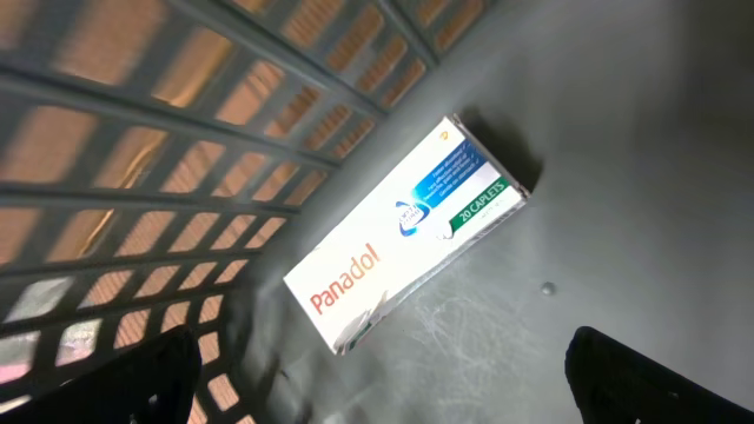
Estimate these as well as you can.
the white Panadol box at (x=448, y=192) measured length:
120 millimeters
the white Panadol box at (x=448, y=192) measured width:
49 millimeters
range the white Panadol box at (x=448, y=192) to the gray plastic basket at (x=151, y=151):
115 millimeters
